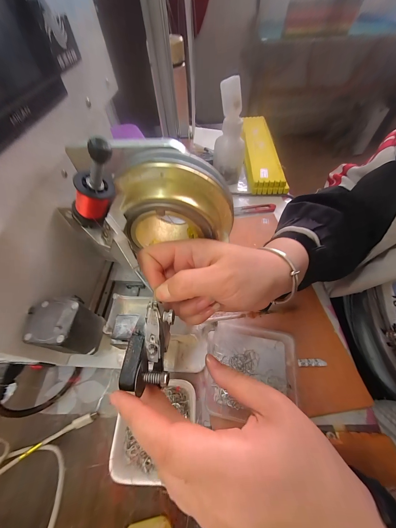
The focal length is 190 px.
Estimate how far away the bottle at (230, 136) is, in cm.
39.6
